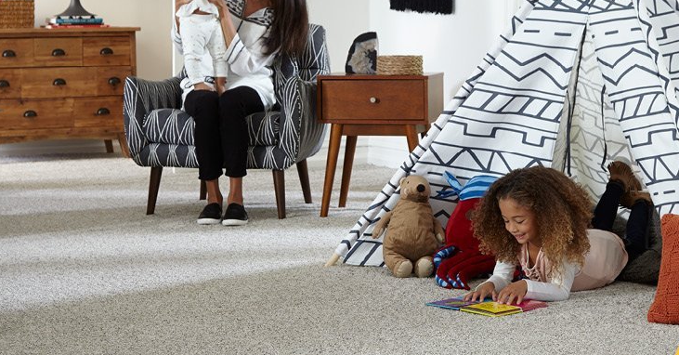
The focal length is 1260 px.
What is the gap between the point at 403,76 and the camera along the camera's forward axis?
5106 mm

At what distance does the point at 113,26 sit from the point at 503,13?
2.84 meters

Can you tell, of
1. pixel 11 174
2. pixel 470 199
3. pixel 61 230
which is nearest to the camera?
pixel 470 199

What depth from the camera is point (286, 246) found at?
4.33 meters

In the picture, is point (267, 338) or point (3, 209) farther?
point (3, 209)

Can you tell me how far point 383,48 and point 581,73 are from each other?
2732mm

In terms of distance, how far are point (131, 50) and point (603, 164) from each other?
3.92m

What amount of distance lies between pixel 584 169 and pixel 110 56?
12.6 feet

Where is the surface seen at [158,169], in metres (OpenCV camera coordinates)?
(-0.73, -0.03, 5.08)

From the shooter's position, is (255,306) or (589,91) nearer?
(255,306)

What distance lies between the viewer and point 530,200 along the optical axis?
3.31 m

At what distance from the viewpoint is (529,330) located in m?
3.03

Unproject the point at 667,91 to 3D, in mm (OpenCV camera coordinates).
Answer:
(916, -240, 3553)

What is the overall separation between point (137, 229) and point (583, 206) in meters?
1.98

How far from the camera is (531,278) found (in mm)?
3425

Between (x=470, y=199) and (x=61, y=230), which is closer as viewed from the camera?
(x=470, y=199)

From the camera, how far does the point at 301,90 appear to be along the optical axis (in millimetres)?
4914

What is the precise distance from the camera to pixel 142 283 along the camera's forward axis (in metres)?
3.66

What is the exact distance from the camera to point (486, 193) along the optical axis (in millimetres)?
3444

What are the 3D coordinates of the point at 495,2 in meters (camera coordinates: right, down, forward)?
(0.72, -0.81, 5.86)

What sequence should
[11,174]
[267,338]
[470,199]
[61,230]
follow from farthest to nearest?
[11,174], [61,230], [470,199], [267,338]

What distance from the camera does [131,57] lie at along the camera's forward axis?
7.53m

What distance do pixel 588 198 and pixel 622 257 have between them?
0.75 feet
